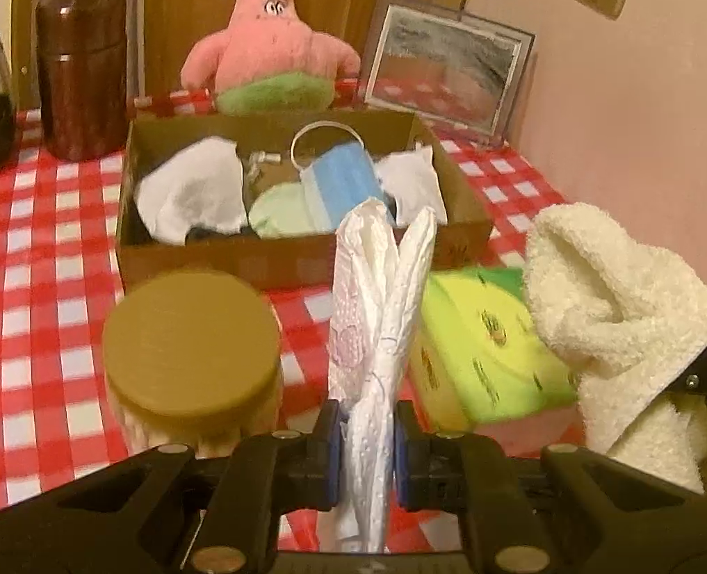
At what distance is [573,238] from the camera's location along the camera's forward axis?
0.20 metres

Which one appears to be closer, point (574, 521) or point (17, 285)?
point (574, 521)

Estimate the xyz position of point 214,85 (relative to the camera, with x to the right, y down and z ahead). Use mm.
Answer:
(-159, -228, 545)

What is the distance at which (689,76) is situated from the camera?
40.7 centimetres

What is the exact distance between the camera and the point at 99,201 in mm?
471

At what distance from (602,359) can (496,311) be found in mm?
159

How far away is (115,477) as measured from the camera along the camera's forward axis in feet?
0.26

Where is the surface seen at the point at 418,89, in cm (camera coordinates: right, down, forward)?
(8.3, -25.5, 63.4)

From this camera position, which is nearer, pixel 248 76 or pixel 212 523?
pixel 212 523

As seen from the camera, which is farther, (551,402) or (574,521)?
(551,402)

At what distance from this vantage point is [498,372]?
0.30 meters

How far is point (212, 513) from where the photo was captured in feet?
0.23

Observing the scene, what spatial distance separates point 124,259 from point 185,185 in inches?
3.34

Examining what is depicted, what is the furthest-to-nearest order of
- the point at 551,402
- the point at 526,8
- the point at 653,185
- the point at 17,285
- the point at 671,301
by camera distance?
the point at 526,8 → the point at 653,185 → the point at 17,285 → the point at 551,402 → the point at 671,301

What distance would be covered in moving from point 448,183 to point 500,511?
0.45 m

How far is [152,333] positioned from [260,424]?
0.215ft

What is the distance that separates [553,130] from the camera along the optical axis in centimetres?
60.8

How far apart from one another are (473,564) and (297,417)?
0.970 feet

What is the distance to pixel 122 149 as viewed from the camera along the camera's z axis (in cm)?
53.6

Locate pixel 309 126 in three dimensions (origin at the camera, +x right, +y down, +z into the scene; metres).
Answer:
(-0.048, -0.173, 0.539)

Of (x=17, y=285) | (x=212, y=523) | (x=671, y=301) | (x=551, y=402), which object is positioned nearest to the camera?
(x=212, y=523)

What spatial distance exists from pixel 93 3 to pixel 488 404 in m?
0.50

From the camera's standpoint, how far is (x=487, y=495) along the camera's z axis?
0.248 feet
